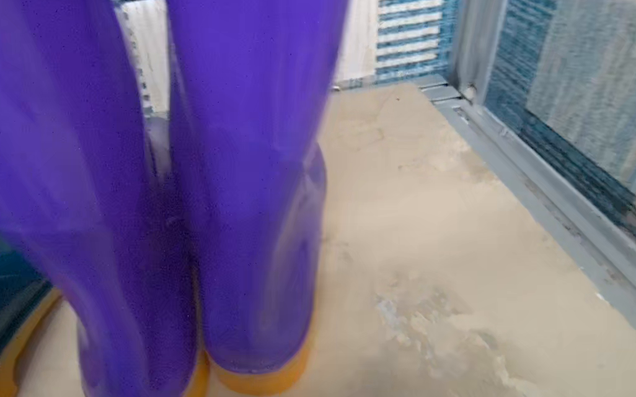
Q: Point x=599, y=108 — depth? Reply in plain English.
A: Point x=599, y=108 lies at roughly 36.6 cm from the camera.
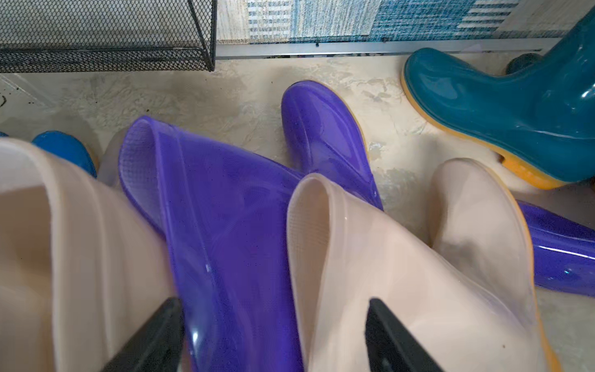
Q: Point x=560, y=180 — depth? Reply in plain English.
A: Point x=560, y=180 lies at roughly 35.5 cm from the camera.
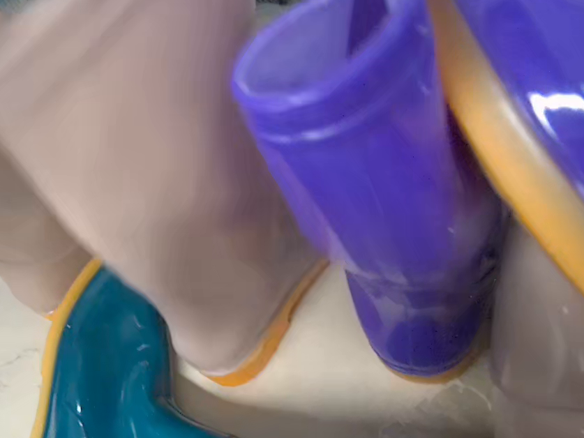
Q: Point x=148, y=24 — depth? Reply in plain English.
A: Point x=148, y=24 lies at roughly 16.4 cm from the camera.
